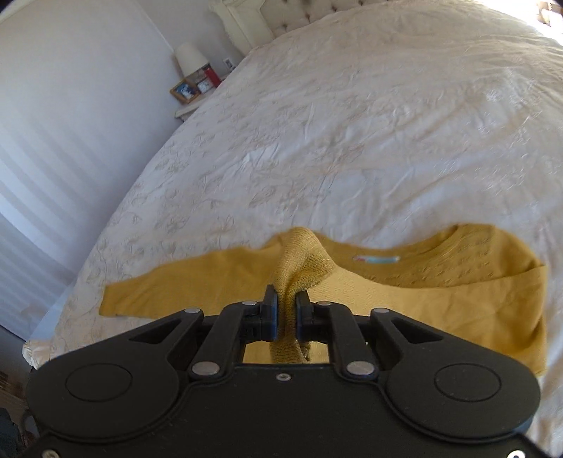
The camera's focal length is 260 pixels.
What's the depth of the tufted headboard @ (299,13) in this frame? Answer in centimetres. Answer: 111.6 cm.
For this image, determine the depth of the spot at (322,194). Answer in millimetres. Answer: 426 mm.
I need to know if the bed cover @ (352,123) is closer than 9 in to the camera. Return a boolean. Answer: False
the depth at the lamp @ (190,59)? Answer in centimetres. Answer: 145.6 cm.
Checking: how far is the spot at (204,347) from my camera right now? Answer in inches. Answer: 2.6 in.
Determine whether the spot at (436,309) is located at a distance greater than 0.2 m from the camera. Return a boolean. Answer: True
